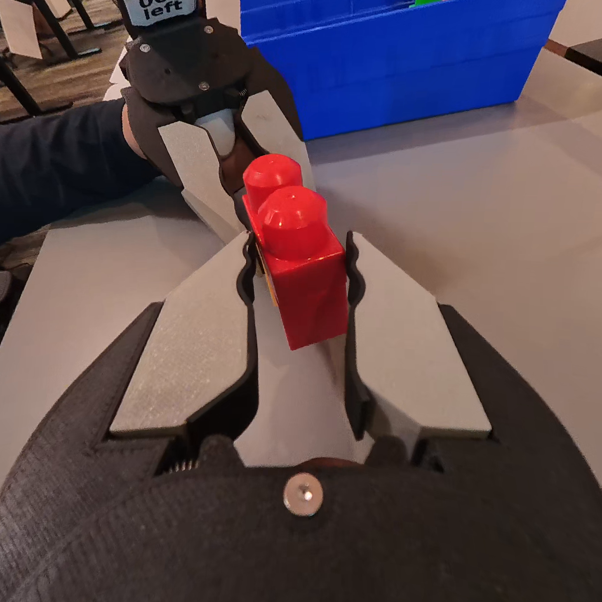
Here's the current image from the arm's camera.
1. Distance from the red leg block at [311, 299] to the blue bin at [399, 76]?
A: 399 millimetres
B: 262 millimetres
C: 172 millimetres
B
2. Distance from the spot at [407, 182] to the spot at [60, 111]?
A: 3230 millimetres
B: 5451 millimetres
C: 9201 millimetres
A
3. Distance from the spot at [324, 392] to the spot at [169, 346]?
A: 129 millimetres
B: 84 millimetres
A
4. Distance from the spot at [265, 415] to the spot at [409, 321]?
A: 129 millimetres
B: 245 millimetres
A
